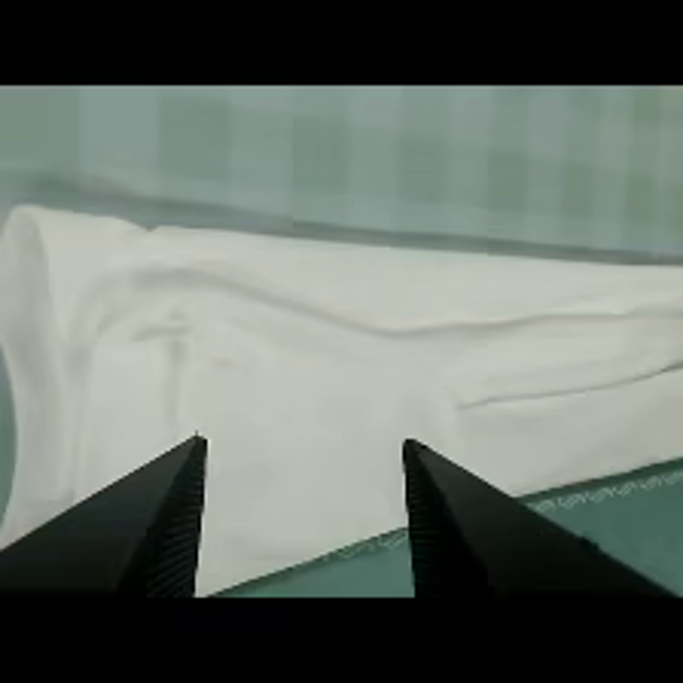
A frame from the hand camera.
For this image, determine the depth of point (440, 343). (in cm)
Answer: 48.2 cm
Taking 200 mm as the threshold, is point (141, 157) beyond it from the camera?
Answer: yep
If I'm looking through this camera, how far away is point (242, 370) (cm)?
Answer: 40.5 cm
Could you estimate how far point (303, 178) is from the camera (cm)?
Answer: 41.2 cm
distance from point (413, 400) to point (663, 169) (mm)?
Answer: 304 mm
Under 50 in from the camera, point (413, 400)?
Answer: yep
